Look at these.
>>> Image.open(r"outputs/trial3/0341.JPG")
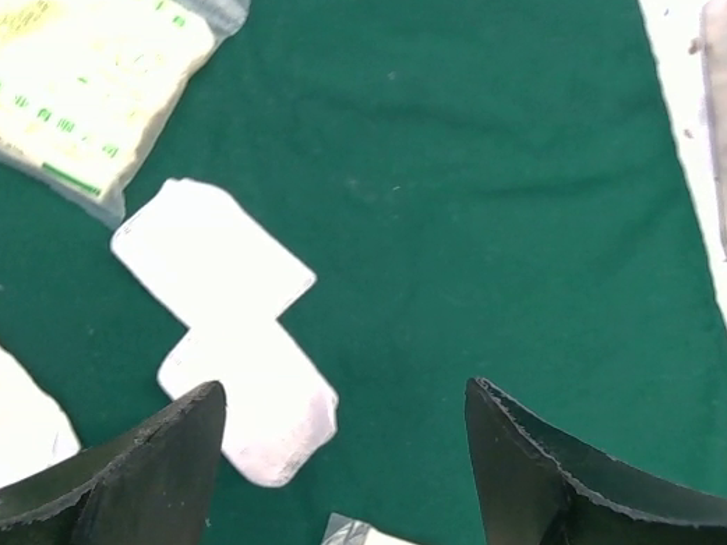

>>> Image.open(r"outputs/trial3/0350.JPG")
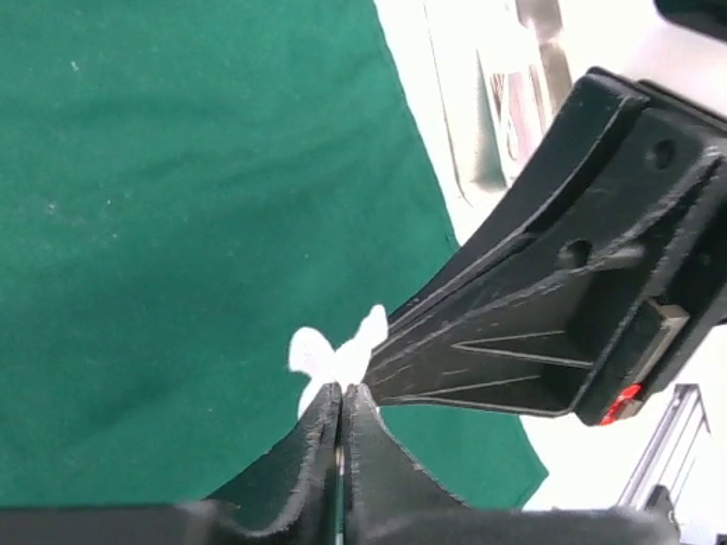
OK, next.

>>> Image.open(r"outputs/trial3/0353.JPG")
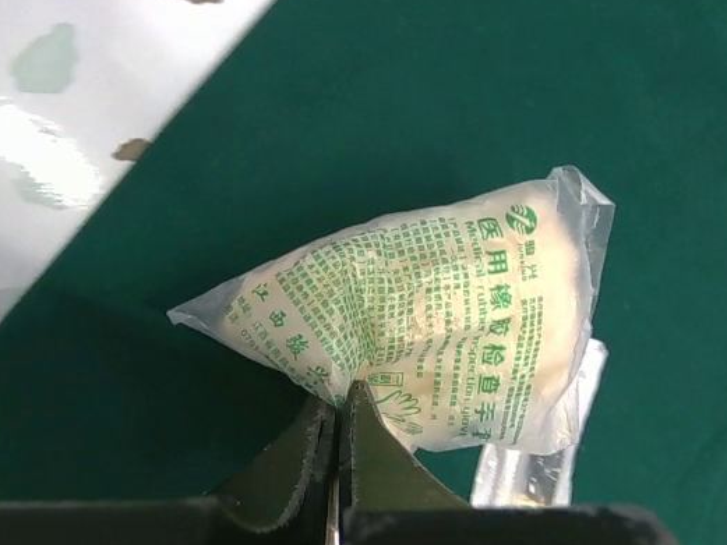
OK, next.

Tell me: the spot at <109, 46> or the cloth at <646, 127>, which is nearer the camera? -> The spot at <109, 46> is nearer the lens.
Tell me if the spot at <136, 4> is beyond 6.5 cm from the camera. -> Yes
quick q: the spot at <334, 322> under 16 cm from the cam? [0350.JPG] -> No
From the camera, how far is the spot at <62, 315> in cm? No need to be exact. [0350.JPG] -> It's about 22 cm away.
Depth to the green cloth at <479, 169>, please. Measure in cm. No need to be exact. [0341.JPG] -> Estimated at 29 cm.
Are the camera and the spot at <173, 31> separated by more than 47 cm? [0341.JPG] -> No
